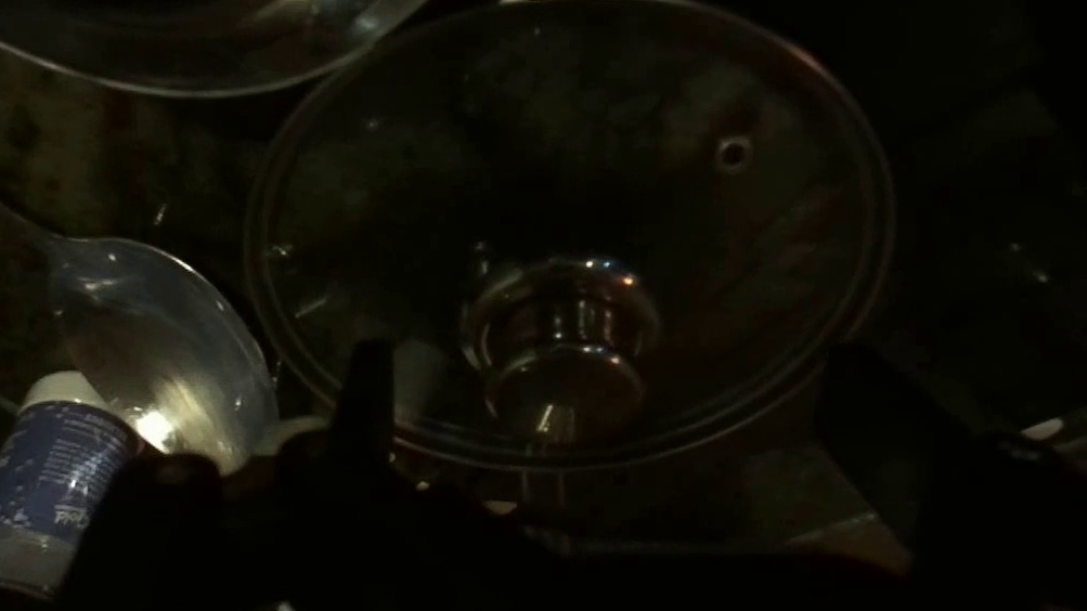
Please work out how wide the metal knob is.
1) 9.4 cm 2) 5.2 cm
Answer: 2
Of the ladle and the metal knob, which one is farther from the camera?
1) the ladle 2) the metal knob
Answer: 1
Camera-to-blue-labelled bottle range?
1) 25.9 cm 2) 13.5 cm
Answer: 1
